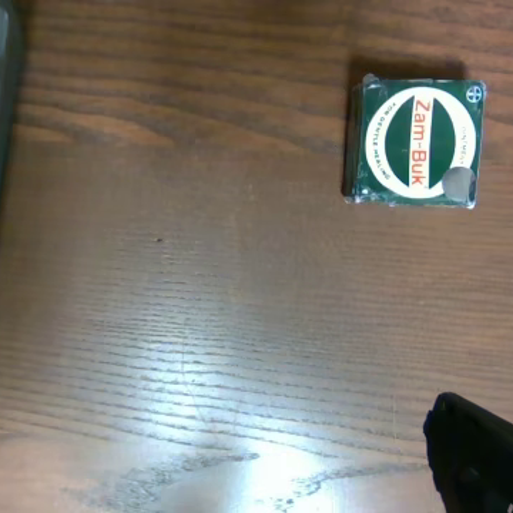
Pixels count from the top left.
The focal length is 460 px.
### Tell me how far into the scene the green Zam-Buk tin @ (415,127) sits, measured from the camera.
That's 23.3 cm.

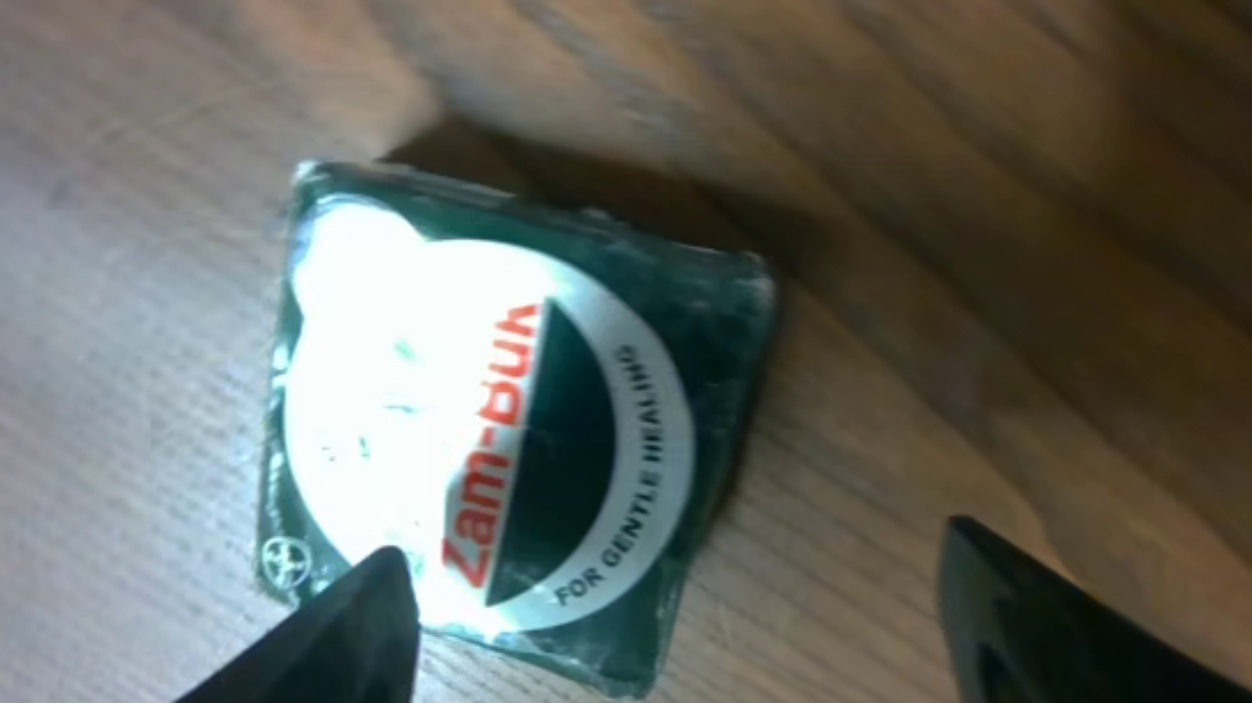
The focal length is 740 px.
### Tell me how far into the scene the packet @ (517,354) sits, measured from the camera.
That's 9.5 cm.

